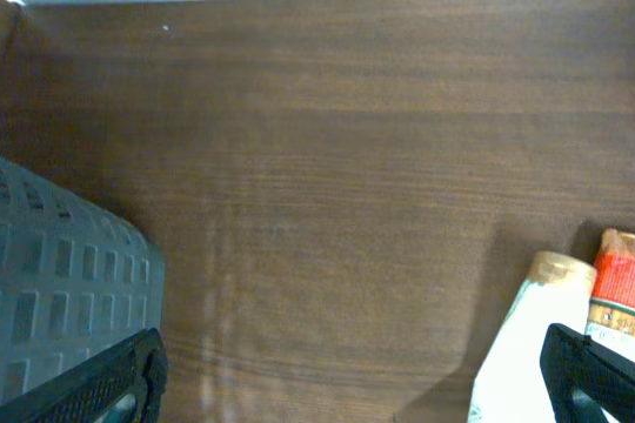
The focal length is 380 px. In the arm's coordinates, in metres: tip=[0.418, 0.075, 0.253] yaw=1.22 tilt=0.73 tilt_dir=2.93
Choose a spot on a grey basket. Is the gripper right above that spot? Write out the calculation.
Grey basket: at (71, 266)
Where the gripper would land: (390, 326)
Offset right in the picture ≈ -0.204 m
Offset up in the picture ≈ 0.038 m
Picture right, in the arm's axes = (cos(yaw), sin(yaw)) = (cos(1.22), sin(1.22)) = (0.344, 0.939)
Picture up, in the arm's axes = (-sin(yaw), cos(yaw)) = (-0.939, 0.344)
Move = offset right × picture right + offset up × picture up = -0.204 × (0.344, 0.939) + 0.038 × (-0.939, 0.344) = (-0.106, -0.178) m
Goal = tip + move = (0.418, 0.075) + (-0.106, -0.178) = (0.312, -0.103) m
Length of the move = √((-0.106)² + (-0.178)²) = 0.207 m
Lined up (within 0.02 m)? 0.207 ≥ 0.02, so no
